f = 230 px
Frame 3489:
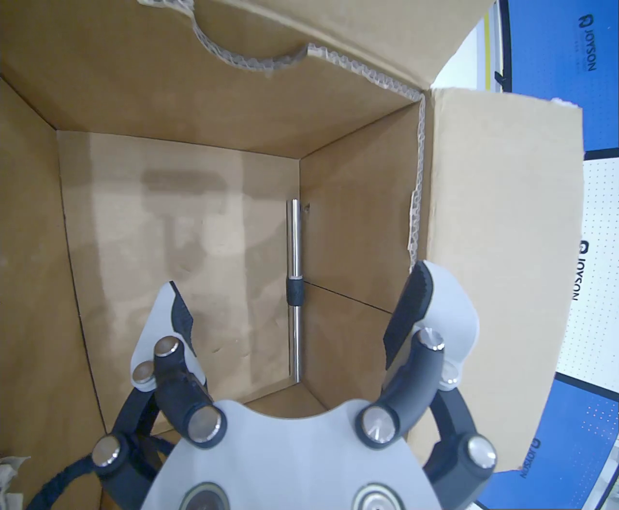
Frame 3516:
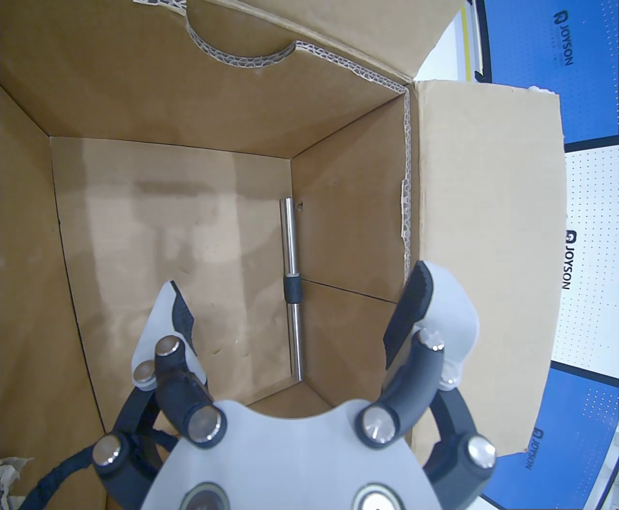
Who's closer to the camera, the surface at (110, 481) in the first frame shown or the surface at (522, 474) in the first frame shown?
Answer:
the surface at (110, 481) in the first frame shown
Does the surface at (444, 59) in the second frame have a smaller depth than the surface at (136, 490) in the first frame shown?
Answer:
no
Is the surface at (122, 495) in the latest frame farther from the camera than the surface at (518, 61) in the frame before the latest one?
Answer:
no
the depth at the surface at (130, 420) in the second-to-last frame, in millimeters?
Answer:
roughly 73 millimetres
